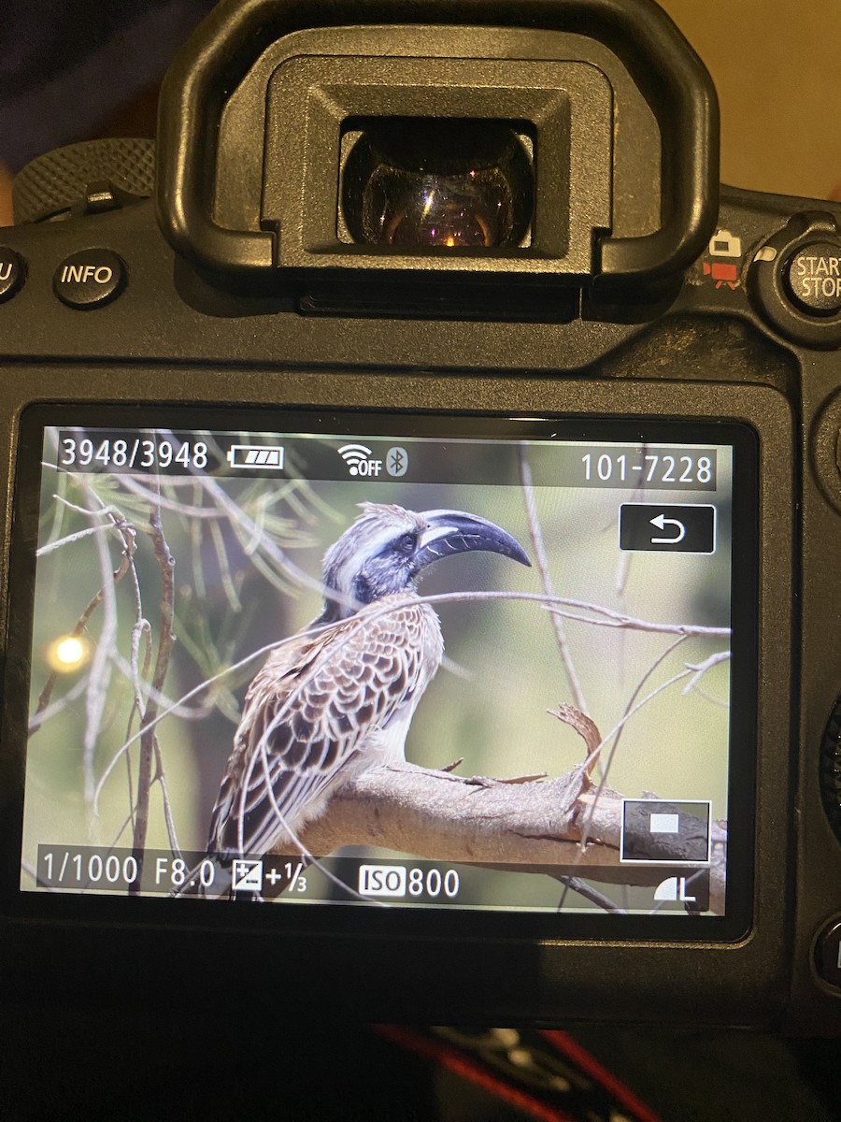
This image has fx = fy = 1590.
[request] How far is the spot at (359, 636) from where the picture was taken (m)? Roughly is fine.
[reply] 0.15
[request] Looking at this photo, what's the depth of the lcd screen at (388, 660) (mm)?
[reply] 145
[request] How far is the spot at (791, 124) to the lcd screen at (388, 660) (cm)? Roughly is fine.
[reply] 8
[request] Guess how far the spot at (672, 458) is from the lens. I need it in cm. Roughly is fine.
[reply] 15
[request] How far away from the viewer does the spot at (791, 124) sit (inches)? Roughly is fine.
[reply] 7
